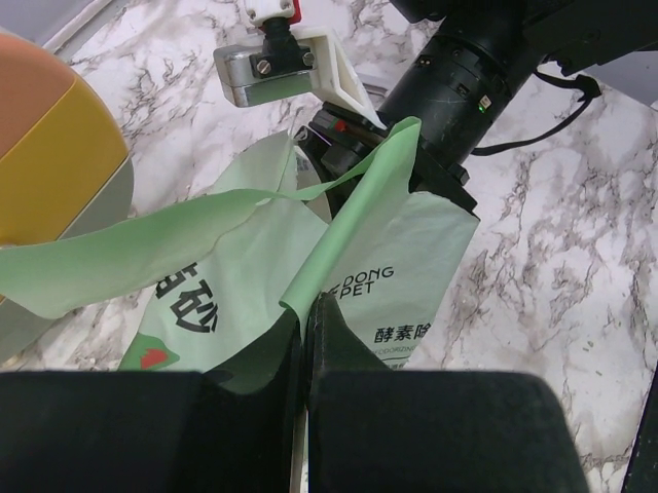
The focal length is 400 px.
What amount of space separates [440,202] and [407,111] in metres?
0.05

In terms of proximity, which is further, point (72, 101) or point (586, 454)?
point (586, 454)

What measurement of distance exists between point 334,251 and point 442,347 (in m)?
0.29

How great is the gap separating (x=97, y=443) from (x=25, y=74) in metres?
0.25

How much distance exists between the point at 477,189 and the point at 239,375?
0.42 meters

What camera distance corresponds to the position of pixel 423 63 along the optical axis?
20.8cm

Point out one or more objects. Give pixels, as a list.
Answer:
- bag (411,257)

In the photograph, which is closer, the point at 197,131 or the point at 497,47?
the point at 497,47

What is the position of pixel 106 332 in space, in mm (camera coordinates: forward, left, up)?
(360, 204, -72)

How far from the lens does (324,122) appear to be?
0.691 ft

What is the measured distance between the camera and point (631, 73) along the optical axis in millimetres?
518

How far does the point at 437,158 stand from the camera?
21.0 cm

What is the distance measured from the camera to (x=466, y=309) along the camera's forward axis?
15.89 inches

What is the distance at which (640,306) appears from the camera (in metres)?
0.43

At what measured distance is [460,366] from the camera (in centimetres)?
38.7

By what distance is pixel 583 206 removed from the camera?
0.45 meters

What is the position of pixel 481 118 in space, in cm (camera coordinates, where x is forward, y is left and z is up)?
(20.8, -7.7, 6.9)

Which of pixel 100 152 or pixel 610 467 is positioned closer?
pixel 100 152
